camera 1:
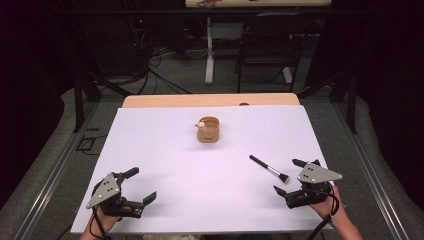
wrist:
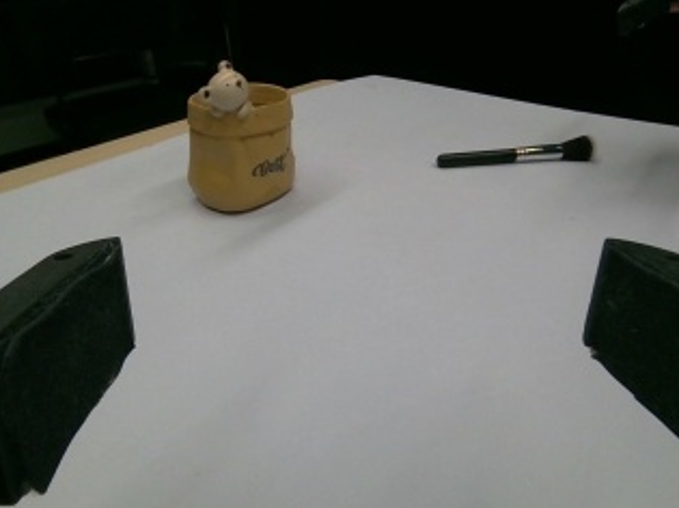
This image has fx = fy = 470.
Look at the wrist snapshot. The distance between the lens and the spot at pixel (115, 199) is 0.369m.
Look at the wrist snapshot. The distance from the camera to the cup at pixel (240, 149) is 0.325m.
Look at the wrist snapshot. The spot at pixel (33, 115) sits 1.382m from the camera.
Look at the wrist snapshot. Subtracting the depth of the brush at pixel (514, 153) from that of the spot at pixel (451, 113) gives 0.146m.
